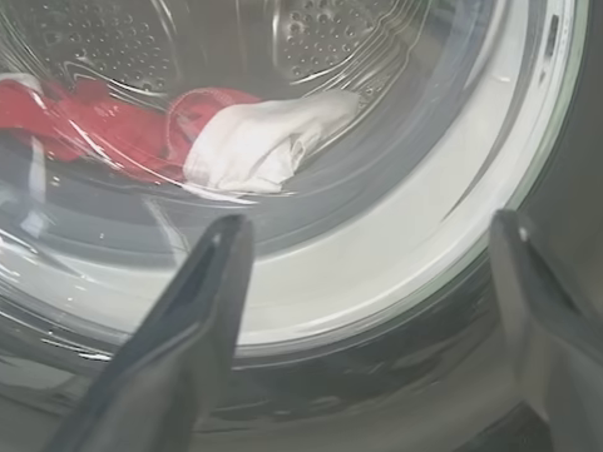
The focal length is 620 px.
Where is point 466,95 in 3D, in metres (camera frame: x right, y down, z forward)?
(0.086, -0.067, 0.306)

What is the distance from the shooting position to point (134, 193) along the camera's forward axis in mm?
368

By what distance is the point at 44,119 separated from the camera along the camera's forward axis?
13.94 inches

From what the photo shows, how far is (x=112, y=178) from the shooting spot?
1.206 ft

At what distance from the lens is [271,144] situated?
15.21 inches

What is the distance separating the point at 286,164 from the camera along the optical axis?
38.3 centimetres

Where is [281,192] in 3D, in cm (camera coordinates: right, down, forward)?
(-1.1, -2.0, 37.2)

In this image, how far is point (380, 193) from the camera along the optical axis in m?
0.339

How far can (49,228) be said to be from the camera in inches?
13.25

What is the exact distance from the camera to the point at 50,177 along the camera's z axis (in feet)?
1.161

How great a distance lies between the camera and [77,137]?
1.191 feet

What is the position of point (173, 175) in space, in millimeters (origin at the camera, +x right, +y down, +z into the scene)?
(-77, -31, 382)
